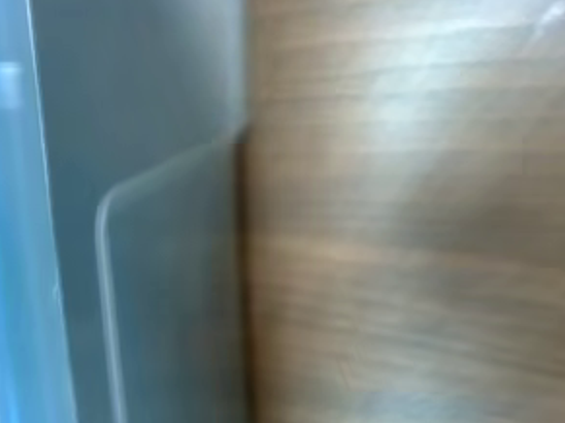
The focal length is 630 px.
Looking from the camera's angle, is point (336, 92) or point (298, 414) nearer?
point (336, 92)

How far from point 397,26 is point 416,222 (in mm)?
65

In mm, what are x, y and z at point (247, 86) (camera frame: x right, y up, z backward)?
(-12, 44, -225)

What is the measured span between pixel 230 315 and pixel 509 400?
0.348 ft

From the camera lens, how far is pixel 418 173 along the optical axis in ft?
0.69

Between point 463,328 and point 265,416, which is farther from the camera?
point 265,416

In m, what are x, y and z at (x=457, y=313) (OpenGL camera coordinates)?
(0.061, -0.036, -0.215)

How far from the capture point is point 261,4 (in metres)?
0.22

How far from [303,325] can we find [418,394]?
0.162ft

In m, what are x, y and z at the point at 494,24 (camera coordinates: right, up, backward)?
(0.066, 0.058, -0.194)

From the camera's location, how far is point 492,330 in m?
0.21

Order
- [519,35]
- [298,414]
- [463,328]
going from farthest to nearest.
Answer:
[298,414]
[463,328]
[519,35]

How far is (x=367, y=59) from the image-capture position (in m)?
0.21

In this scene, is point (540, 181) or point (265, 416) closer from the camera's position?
point (540, 181)

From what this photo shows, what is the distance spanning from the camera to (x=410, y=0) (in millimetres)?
201

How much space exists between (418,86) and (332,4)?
39 millimetres

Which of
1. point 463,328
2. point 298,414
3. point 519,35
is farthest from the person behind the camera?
point 298,414

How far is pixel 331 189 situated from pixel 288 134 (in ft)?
0.08

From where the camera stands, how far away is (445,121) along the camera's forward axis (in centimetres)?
20.4

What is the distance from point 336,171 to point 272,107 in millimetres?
32

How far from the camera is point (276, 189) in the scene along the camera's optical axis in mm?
228

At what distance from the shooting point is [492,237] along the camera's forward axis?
20.6cm

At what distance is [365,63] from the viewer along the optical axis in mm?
209
